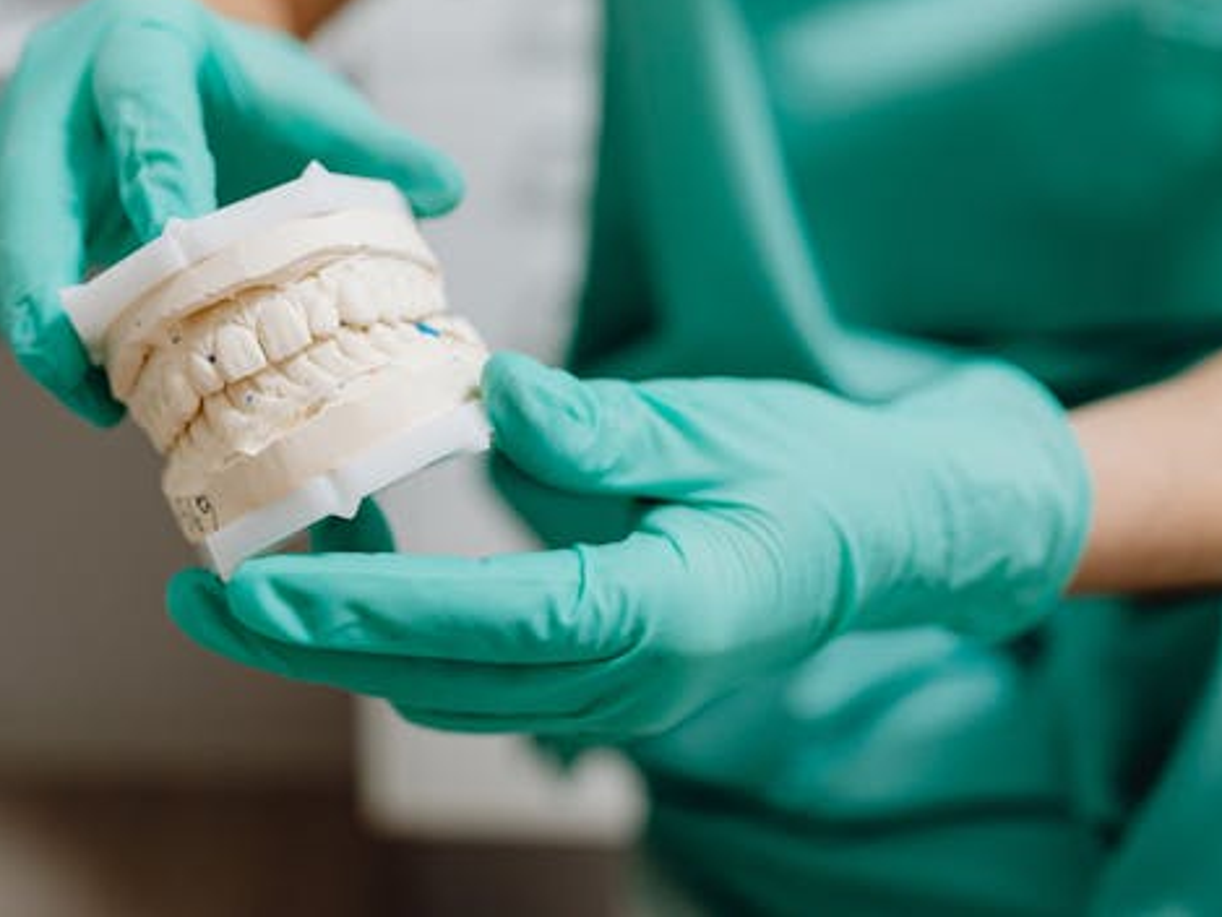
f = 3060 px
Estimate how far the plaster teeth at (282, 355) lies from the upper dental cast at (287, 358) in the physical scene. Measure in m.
0.003 meters
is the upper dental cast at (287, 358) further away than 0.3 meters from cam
yes
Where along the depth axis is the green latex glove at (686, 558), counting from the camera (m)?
0.588 meters
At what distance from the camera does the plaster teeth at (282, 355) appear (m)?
0.592 meters
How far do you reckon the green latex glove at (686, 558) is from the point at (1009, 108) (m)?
0.246 meters
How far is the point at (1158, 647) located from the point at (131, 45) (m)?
0.278 meters
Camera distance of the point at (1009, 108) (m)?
0.789 meters
